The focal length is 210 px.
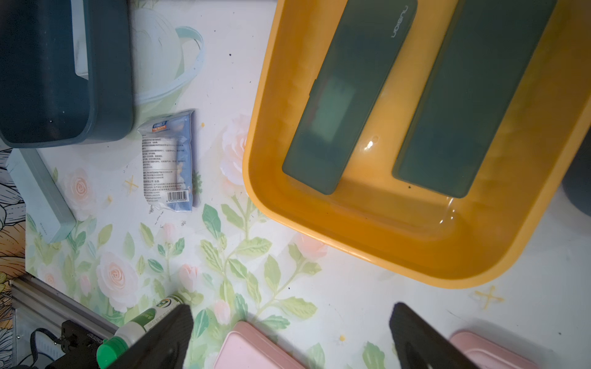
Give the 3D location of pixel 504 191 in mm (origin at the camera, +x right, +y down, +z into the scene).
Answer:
(184, -1, 176)

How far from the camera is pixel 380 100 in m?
0.24

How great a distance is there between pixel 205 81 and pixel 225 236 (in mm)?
218

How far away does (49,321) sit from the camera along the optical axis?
477 mm

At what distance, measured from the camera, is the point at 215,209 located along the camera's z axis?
319 millimetres

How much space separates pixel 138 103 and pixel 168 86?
0.07m

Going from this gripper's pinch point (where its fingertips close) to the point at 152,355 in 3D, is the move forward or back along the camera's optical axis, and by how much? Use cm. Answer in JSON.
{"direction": "back", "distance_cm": 2.8}

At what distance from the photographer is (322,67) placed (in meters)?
0.23

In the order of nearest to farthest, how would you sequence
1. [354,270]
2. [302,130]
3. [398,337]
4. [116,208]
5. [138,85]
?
[398,337] → [302,130] → [354,270] → [138,85] → [116,208]

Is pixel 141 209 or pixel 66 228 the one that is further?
pixel 66 228

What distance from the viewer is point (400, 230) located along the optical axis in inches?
9.45

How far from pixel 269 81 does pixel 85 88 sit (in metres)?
0.39

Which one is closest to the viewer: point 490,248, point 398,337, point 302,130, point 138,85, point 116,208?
point 398,337

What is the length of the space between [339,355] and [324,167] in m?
0.24

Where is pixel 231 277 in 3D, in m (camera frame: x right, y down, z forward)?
(-0.092, 0.123, 0.322)

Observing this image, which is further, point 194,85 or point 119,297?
point 119,297

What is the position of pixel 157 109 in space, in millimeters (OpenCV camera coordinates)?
(-216, -126, 336)

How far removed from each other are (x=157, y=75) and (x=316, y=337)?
1.449 feet

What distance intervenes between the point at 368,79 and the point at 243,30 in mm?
185

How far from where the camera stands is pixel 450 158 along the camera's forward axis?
0.20 metres

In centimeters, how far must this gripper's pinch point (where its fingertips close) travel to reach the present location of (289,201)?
15.6

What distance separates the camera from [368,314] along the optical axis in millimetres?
264

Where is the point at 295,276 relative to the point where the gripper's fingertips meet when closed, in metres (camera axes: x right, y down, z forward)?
(0.007, 0.059, 0.194)

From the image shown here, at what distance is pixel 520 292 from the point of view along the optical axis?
0.22 meters

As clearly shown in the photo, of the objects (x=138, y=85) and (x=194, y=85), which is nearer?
(x=194, y=85)

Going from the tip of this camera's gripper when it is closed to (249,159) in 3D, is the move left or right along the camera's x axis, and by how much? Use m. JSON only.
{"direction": "left", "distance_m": 0.043}

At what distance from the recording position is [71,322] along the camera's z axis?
44.7 centimetres
